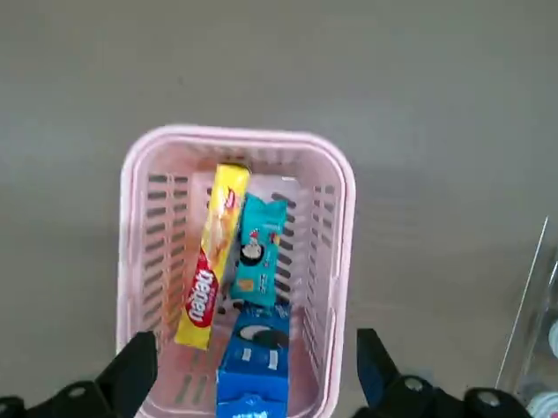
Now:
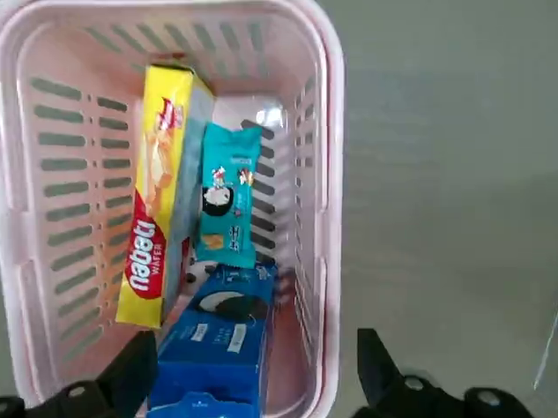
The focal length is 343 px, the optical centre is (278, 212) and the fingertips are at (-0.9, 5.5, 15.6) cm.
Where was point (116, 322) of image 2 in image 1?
[174, 342]
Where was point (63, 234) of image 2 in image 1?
[150, 278]
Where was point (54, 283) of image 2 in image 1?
[143, 313]
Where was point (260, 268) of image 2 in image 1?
[278, 306]
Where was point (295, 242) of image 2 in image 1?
[307, 289]
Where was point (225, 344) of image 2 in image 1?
[266, 363]
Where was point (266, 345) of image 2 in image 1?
[289, 365]
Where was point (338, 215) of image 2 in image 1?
[347, 280]
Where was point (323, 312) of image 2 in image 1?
[331, 346]
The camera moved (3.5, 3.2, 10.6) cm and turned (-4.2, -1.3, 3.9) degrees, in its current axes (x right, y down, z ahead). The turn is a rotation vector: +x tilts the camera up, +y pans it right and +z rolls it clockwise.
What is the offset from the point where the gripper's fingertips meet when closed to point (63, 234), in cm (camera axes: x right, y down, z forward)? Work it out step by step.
Match in image 1: (150, 278)
Lens distortion: small
Corrected for the turn = (150, 278) rotated by (4.2, 1.3, -3.9) degrees = (164, 260)
Disparity in x = 164 - 63 = 101 px
Pixels from centre = 164 - 278 = -114 px
Depth = (focal length · move right - pixels from centre · move ahead) / disparity = (343 · 3.5 - (-114) · 10.6) / 101 = (1200.5 - (-1208.4)) / 101 = 2408.9 / 101 = 23.9 cm
Right of the camera ≈ -15.2 cm
Down from the camera ≈ 1.5 cm
Offset = (right, down, depth) - fingertips = (-15.2, 1.5, 23.9) - (-0.9, 5.5, 15.6) = (-14.3, -4.0, 8.3) cm
Would the fingertips close on that exact spot? no
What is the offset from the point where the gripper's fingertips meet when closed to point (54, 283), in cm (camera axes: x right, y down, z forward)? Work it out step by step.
Match in image 1: (143, 313)
Lens distortion: small
Corrected for the turn = (143, 313) rotated by (4.2, 1.3, -3.9) degrees = (161, 294)
Disparity in x = 161 - 54 = 107 px
Pixels from centre = 161 - 278 = -117 px
Depth = (focal length · move right - pixels from centre · move ahead) / disparity = (343 · 3.5 - (-117) · 10.6) / 107 = (1200.5 - (-1240.2)) / 107 = 2440.7 / 107 = 22.8 cm
Right of the camera ≈ -15.1 cm
Down from the camera ≈ 4.8 cm
Offset = (right, down, depth) - fingertips = (-15.1, 4.8, 22.8) - (-0.9, 5.5, 15.6) = (-14.2, -0.7, 7.2) cm
Would the fingertips close on that exact spot? no
